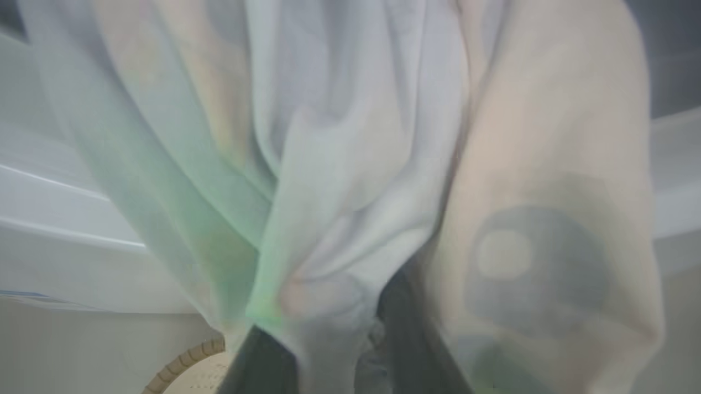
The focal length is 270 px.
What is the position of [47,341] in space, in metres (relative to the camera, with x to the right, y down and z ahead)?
(-0.343, 0.164, 0.289)

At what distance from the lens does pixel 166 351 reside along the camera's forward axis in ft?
1.03

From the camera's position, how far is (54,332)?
0.29 m

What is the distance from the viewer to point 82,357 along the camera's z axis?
11.48 inches

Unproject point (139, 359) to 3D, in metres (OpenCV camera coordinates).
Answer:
(-0.240, 0.185, 0.303)

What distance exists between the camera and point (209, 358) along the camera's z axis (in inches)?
7.78

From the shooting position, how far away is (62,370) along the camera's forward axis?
0.28m

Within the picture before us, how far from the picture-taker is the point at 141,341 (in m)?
0.31

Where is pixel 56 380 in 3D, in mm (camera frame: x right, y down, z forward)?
(-319, 200, 276)

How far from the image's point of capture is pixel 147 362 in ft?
1.00

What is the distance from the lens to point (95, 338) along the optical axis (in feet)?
0.99

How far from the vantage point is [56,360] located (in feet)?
0.93
